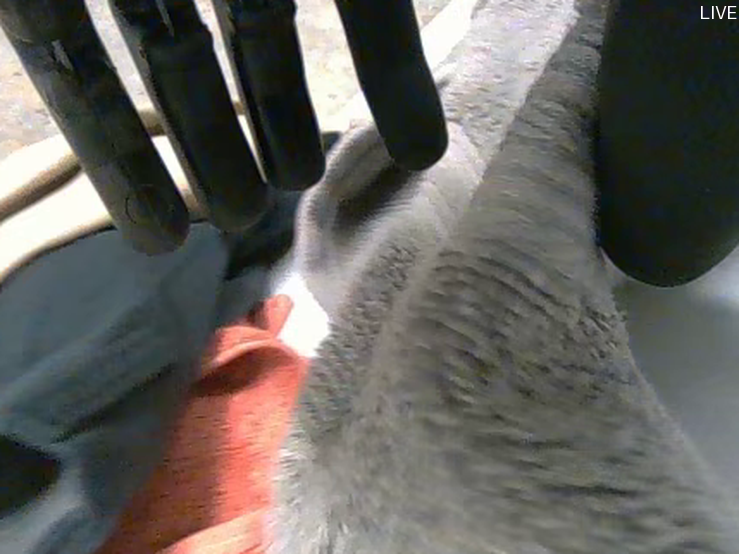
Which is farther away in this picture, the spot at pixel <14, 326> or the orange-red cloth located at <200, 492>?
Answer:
spot at pixel <14, 326>
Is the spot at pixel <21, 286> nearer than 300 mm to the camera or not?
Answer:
Yes
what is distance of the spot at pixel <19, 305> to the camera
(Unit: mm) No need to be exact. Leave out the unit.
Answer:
228
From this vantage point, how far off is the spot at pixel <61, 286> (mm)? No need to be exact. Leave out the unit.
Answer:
226
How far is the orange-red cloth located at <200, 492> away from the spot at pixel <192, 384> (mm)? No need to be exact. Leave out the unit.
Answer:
32
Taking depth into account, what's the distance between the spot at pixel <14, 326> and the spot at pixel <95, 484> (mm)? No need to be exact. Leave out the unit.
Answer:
100
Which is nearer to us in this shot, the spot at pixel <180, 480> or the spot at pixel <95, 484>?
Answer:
spot at pixel <95, 484>
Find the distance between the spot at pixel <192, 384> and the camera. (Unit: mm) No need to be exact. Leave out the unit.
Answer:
203
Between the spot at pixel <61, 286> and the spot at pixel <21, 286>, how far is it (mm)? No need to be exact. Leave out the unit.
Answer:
21
